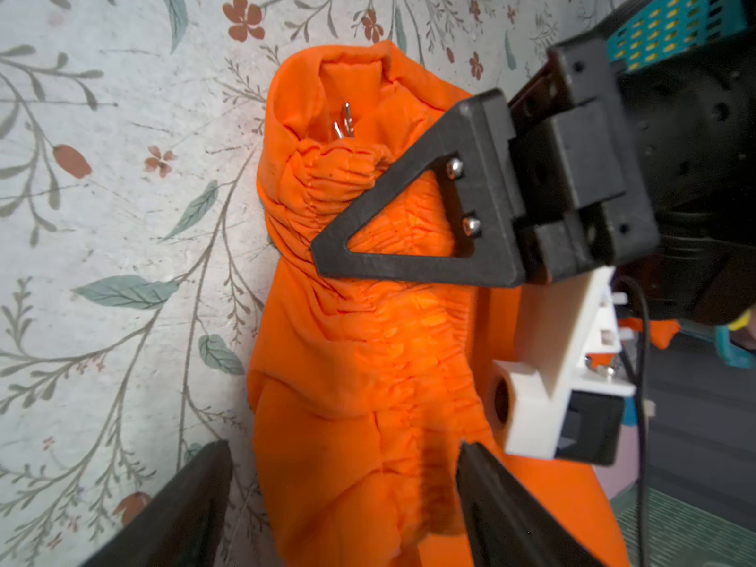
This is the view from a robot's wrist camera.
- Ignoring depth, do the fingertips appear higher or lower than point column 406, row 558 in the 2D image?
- higher
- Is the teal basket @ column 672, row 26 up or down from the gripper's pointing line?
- up
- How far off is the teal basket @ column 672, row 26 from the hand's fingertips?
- 448 mm
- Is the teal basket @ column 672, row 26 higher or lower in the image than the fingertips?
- higher
